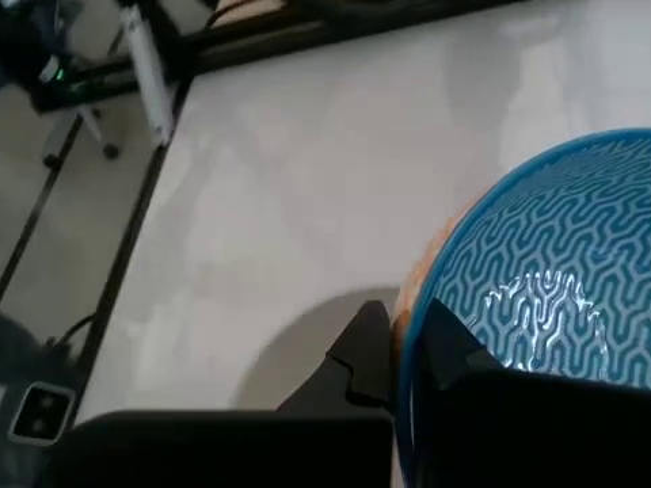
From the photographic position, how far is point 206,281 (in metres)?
0.416

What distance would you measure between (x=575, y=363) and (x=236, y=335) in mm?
286

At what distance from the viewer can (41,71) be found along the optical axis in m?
0.598

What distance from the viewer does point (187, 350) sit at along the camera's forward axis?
383 millimetres

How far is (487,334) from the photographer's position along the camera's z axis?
12.8 centimetres

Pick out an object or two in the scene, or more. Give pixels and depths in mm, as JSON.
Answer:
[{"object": "light blue patterned bowl", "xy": [596, 271], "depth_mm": 130}]

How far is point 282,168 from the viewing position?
1.465 ft

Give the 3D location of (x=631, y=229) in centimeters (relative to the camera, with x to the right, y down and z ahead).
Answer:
(9.0, -0.4, 12.7)

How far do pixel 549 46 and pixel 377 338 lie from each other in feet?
1.406

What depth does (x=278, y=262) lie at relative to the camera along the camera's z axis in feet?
1.274

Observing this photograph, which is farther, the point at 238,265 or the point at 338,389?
the point at 238,265

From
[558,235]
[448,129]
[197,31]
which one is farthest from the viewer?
[197,31]

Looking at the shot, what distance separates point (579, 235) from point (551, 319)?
26 millimetres

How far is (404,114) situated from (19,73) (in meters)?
0.533

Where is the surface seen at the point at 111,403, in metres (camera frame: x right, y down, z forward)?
(-0.189, 0.141, 0.383)

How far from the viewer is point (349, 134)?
17.08 inches

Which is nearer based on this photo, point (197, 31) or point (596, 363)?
point (596, 363)

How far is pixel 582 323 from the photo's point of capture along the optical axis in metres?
0.131
